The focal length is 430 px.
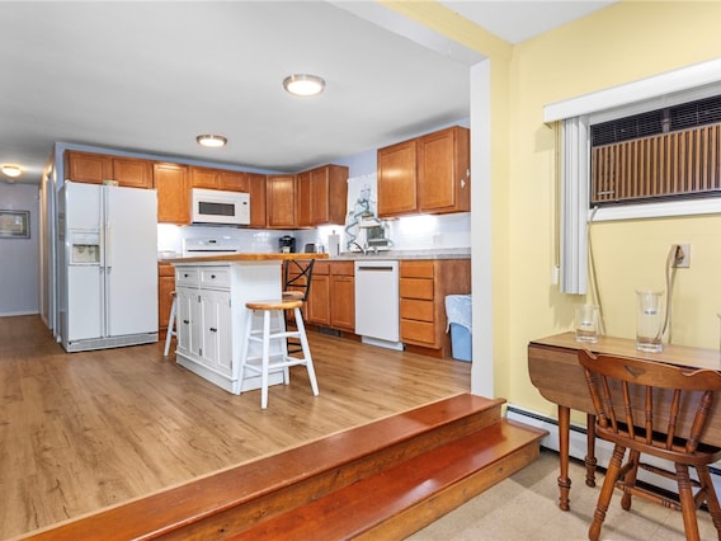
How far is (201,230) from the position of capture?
18.9 ft

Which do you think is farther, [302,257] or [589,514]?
[302,257]

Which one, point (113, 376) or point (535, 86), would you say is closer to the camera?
point (535, 86)

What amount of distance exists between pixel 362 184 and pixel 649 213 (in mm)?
3657

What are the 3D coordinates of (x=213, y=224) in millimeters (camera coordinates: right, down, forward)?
(-1952, -617, 5711)

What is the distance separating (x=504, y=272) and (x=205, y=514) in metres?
1.99

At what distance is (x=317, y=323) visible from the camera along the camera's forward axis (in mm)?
5070

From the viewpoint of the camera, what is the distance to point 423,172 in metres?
4.30

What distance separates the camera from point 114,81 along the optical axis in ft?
10.2

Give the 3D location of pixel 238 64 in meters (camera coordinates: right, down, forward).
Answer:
(-0.82, -1.38, 2.87)

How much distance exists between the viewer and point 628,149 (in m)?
2.19

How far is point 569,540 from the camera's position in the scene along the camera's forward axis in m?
1.69

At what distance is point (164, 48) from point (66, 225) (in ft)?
7.99

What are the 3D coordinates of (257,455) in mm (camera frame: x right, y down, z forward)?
(-455, 810, 1890)

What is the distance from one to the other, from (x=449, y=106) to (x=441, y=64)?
875 mm

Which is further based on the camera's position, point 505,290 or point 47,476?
point 505,290

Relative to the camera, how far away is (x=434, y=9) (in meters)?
2.16

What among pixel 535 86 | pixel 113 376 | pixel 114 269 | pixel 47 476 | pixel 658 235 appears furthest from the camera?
pixel 114 269

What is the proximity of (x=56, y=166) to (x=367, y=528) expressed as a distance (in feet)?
16.7

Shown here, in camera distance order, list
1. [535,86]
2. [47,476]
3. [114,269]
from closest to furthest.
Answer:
[47,476], [535,86], [114,269]

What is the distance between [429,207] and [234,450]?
117 inches

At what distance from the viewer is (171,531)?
53.9 inches

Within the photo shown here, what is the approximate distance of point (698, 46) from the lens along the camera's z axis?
1.92m
